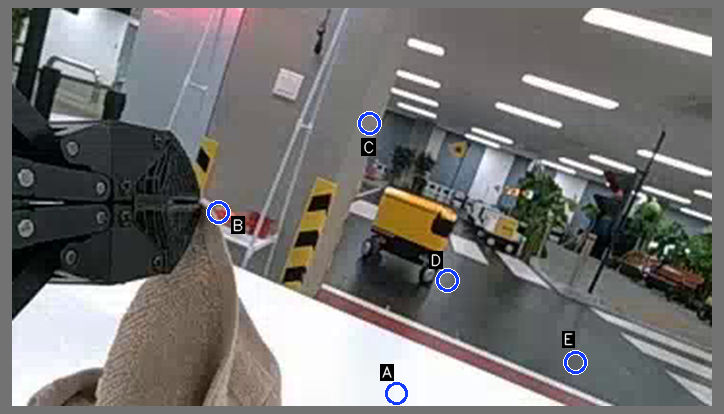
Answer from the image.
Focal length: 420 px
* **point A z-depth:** 1.3 ft
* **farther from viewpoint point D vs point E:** point D
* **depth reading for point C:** 7.7 ft
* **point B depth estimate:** 6.0 ft
